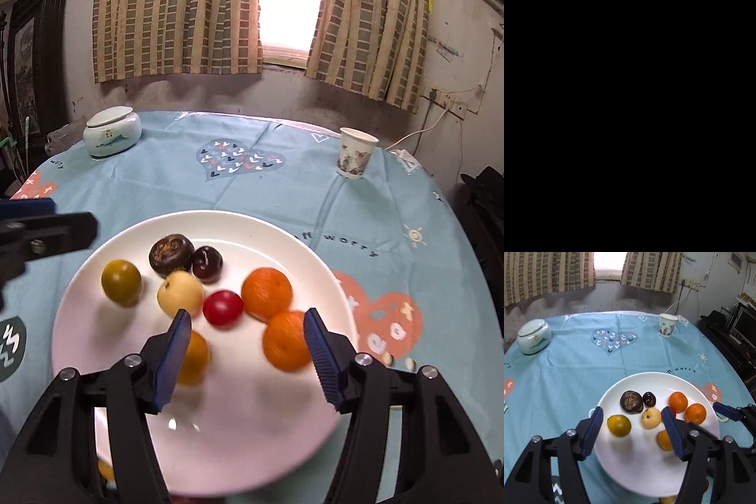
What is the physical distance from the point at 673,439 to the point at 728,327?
65.80 inches

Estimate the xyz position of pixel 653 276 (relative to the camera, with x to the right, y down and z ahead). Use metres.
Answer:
(0.158, -0.704, 0.659)

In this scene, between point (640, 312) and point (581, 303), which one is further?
point (581, 303)

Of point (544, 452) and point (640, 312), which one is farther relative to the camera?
point (640, 312)

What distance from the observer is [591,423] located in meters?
0.090

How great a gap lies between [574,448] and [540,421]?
21.2 cm

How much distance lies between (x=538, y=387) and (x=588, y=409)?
151mm

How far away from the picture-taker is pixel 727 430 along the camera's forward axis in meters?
0.228

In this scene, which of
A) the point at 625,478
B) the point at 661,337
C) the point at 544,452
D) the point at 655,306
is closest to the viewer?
the point at 544,452

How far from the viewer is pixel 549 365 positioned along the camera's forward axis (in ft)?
0.995

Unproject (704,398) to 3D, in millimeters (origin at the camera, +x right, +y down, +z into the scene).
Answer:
(173, 48, 252)

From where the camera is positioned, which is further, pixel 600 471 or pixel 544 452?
pixel 600 471

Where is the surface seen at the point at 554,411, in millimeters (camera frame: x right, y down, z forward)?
(-160, 70, 224)

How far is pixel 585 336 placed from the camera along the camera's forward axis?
1.350 feet

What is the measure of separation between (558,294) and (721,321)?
1.470 m

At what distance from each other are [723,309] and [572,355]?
1521 mm

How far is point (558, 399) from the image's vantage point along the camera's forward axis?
0.799ft

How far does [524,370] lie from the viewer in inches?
10.92

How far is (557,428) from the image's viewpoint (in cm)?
20.3

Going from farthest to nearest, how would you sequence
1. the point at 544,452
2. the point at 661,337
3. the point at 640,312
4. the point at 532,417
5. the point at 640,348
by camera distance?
the point at 640,312
the point at 661,337
the point at 640,348
the point at 532,417
the point at 544,452

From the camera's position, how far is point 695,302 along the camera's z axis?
980 millimetres

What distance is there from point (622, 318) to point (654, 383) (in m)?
0.376

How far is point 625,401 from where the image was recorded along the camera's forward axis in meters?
0.232
